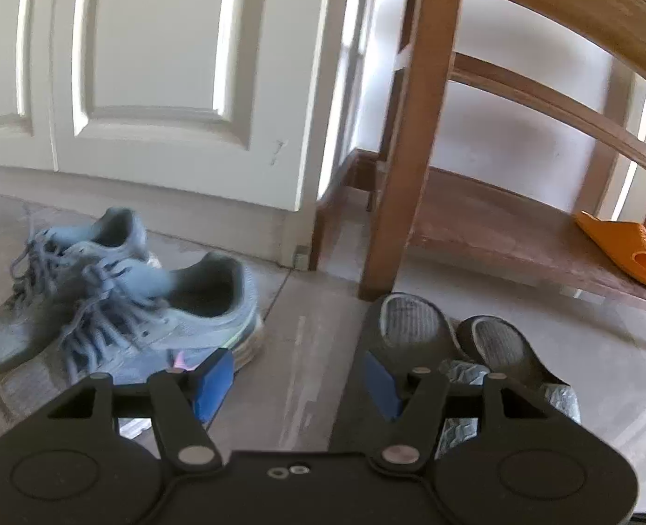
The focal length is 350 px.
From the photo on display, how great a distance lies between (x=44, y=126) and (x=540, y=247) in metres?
0.709

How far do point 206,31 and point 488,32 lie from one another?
0.533 metres

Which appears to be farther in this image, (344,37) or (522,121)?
(522,121)

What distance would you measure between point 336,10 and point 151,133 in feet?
0.805

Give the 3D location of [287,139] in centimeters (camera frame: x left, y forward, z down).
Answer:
(3.4, 32.6, -12.3)

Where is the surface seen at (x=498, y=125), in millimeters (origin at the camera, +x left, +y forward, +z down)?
(-359, 597, -281)

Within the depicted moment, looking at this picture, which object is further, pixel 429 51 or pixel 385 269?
pixel 385 269

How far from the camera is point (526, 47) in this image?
0.493 meters

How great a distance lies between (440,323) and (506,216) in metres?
0.221

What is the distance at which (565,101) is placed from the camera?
0.799ft

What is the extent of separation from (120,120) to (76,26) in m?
0.165

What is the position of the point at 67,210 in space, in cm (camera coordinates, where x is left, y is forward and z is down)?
(41.9, 44.7, -9.2)

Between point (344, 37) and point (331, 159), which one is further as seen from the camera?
point (331, 159)

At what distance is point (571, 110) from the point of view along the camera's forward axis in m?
0.245

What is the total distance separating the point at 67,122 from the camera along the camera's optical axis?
35.0 centimetres

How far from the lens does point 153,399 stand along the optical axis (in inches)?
2.91

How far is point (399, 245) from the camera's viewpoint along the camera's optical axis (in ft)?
1.150

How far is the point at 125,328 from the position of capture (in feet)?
0.621

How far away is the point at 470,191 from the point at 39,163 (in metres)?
0.688

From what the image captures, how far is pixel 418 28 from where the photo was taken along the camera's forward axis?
0.791 ft

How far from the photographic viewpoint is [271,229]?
0.401 meters

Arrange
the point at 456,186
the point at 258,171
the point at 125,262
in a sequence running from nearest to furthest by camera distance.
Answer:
the point at 125,262 < the point at 258,171 < the point at 456,186

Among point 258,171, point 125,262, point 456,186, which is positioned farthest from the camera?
point 456,186
